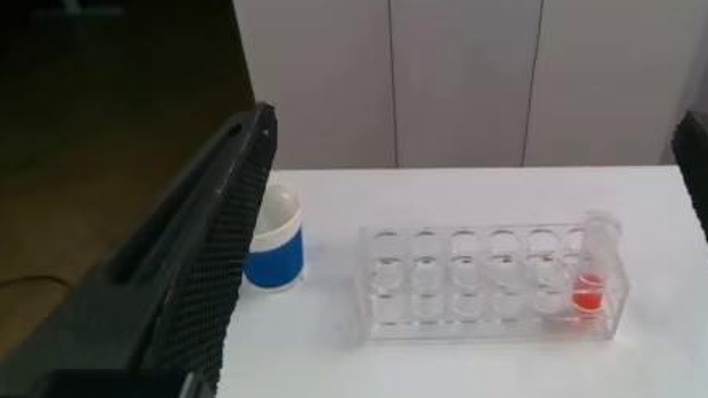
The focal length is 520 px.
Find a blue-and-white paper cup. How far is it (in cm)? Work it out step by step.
Location: (271, 269)
Edges: (266, 289), (294, 193)
Span in pixels = √((294 - 266)² + (289 - 193)²) = 100 px
Real span ≈ 10.1 cm
Distance from the camera = focal length · real span / span in pixels = 520 · 10.1 / 100 = 52.5 cm
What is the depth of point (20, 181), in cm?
185.2
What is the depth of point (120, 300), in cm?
7.0
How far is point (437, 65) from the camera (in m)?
1.47
